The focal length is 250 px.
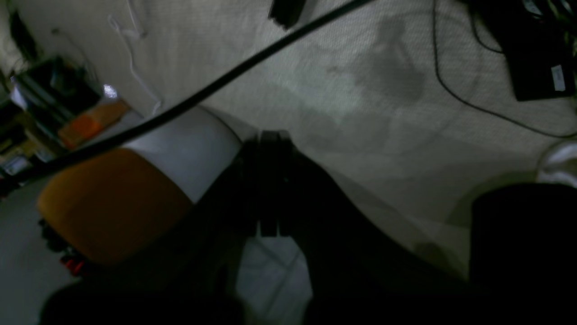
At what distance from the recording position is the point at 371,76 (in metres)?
0.185

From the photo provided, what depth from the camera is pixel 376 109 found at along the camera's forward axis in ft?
0.657

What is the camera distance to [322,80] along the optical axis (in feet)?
0.684
